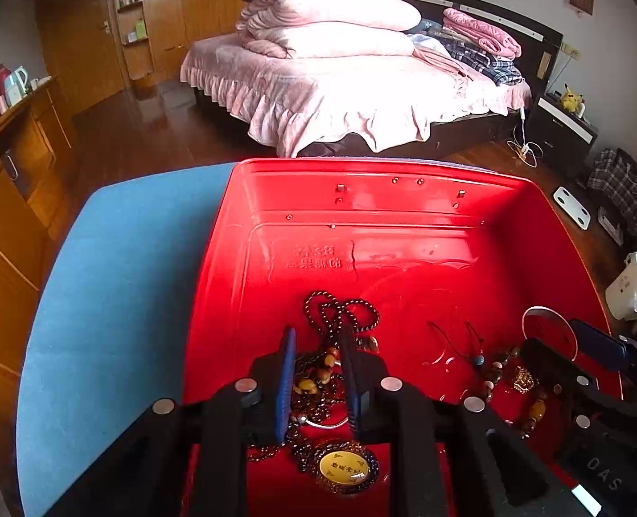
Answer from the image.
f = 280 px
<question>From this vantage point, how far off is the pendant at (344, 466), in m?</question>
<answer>From where the picture was taken, the pendant at (344, 466) is about 0.118 m away.</answer>
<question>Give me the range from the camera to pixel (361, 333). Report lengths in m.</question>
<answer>The distance between the lens and pixel (361, 333) is 0.173 m.</answer>
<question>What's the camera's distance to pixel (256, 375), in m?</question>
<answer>From where the picture was taken, pixel (256, 375) is about 0.081 m away.</answer>
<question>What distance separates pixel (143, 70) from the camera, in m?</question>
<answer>Seen from the camera, pixel (143, 70) lies at a depth of 2.019 m.</answer>
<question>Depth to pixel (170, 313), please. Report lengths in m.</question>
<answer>Pixel (170, 313) appears at a camera distance of 0.176 m.</answer>
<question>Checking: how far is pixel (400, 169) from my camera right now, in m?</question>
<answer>Pixel (400, 169) appears at a camera distance of 0.182 m.</answer>
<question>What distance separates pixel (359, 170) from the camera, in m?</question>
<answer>The camera depth at pixel (359, 170) is 0.183 m.</answer>
